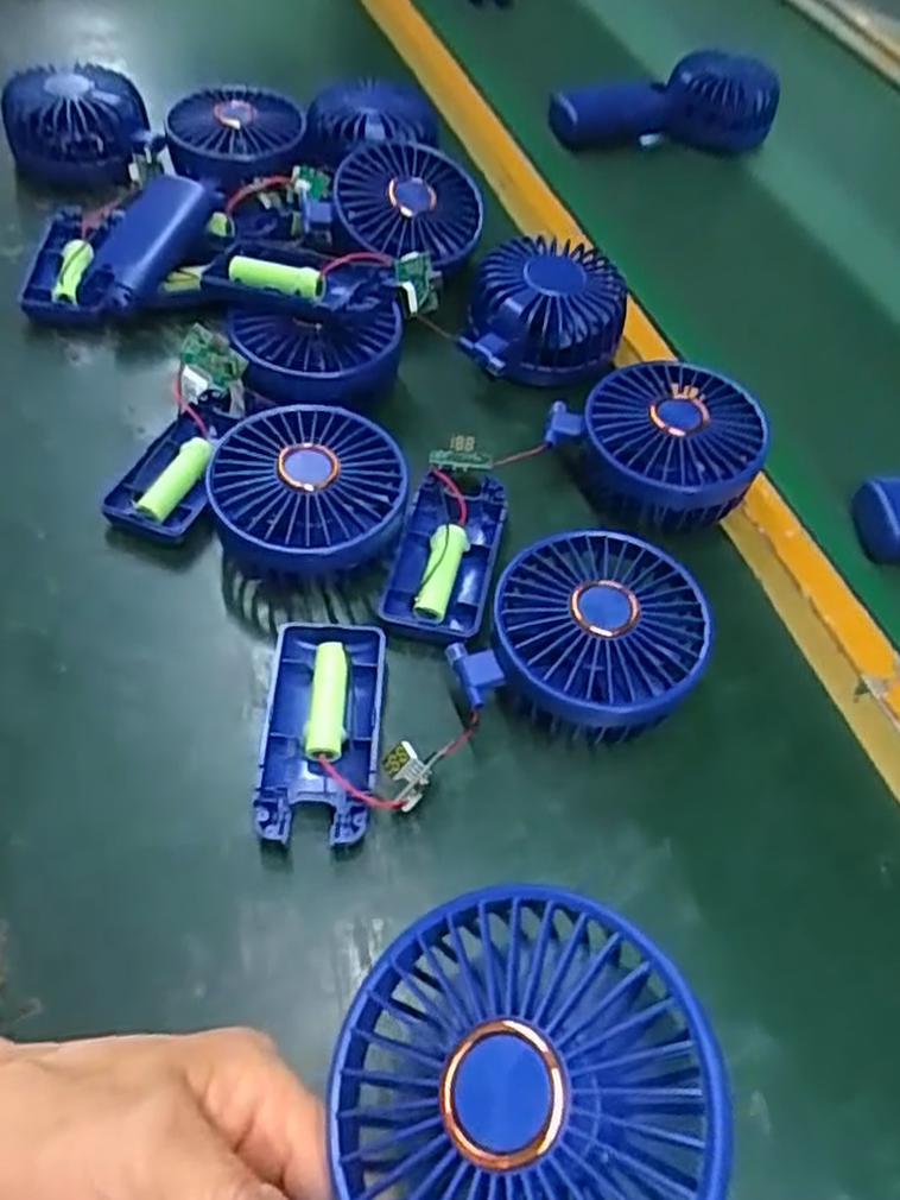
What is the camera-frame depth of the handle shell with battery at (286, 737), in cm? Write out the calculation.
Edge pixels: (319, 623), (286, 849)
True span across the view ≈ 9.1 cm
Span in the image = √((319 - 286)² + (849 - 623)²) = 228 px
Focal length ≈ 850 px
Distance = focal length · true span / span in the image = 850 · 9.1 / 228 = 33.9 cm
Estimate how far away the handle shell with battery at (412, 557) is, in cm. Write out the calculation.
Edge pixels: (464, 474), (422, 641)
True span across the view ≈ 8.0 cm
Span in the image = √((464 - 422)² + (641 - 474)²) = 172 px
Distance = focal length · true span / span in the image = 850 · 8.0 / 172 = 39.5 cm
